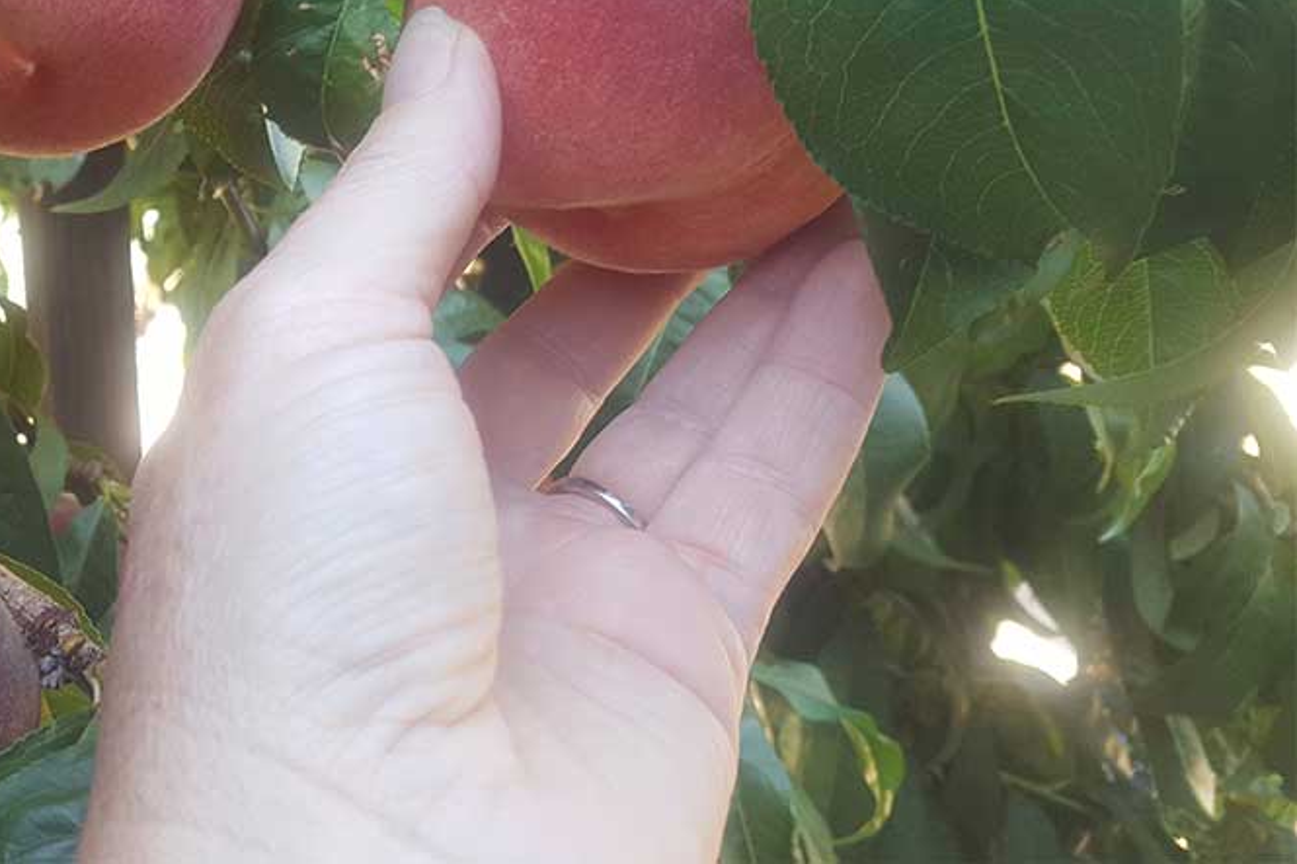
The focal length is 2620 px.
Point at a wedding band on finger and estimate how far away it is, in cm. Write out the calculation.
Location: (591, 496)
Opposite edges: (549, 480), (644, 521)
Size in pixels = sqrt((644 - 549)^2 + (521 - 480)^2) = 103 px
Actual size ≈ 1.9 cm
Distance from the camera = focal length * actual size / size in pixels = 2620 * 1.9 / 103 = 48.3 cm
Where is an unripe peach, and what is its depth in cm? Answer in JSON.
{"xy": [625, 20], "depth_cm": 39.5}
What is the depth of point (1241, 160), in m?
0.383
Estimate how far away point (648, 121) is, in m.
0.398
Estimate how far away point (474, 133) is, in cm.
39.6
